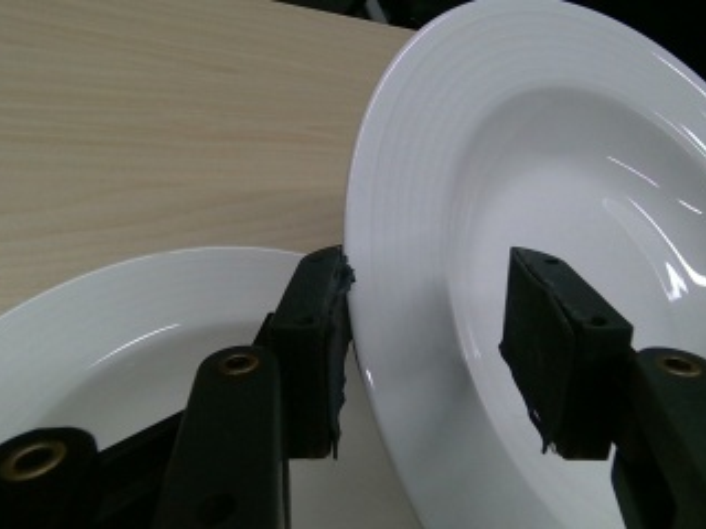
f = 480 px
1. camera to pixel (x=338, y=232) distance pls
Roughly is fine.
Approx. 0.28 meters
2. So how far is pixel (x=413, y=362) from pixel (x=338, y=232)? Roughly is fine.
Approx. 0.19 meters
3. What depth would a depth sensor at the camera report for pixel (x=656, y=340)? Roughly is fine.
Approx. 0.17 meters
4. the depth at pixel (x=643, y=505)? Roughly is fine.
Approx. 0.06 meters
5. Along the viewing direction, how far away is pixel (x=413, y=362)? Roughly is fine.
Approx. 0.09 meters
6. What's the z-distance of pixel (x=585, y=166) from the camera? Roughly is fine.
Approx. 0.17 meters
